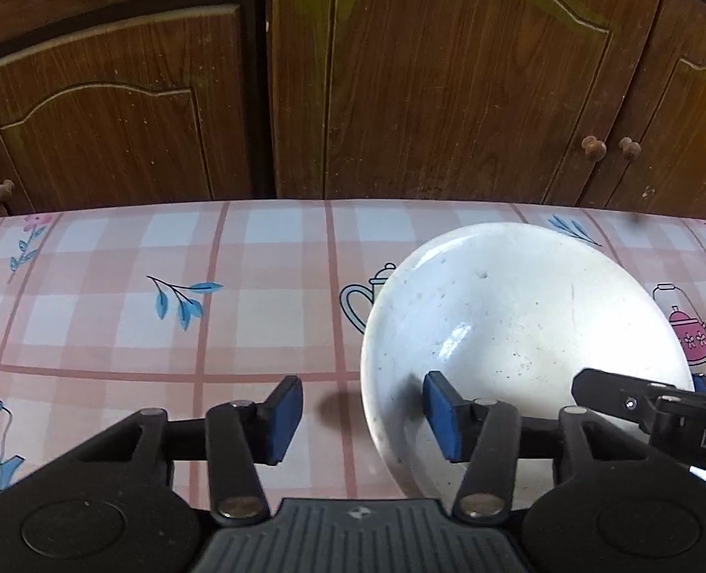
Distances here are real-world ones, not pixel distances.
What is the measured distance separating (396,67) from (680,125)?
0.370 meters

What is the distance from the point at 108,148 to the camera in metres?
0.383

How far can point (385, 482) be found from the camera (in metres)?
0.161

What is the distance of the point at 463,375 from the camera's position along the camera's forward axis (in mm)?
183

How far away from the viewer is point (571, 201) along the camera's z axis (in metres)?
0.463

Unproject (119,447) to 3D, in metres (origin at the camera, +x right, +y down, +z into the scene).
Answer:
(-0.053, 0.036, 0.077)

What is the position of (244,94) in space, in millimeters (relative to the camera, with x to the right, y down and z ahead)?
(-108, -190, 364)

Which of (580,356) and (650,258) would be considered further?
(650,258)

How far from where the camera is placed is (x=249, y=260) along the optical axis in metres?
0.229

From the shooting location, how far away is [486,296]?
18.8cm

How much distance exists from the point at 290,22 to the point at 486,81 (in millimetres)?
192

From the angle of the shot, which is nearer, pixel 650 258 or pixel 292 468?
pixel 292 468

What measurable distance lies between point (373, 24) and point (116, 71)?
254mm

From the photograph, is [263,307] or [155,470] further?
[263,307]

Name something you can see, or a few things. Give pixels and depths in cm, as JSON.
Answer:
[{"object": "table", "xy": [255, 334], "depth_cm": 20.0}, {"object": "plate", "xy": [517, 323], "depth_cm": 19.1}, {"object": "cabinet doors", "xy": [464, 81], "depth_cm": 34.8}]

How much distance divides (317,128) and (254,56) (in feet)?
0.321

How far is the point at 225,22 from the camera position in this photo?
0.301 m

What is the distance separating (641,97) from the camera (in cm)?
34.1
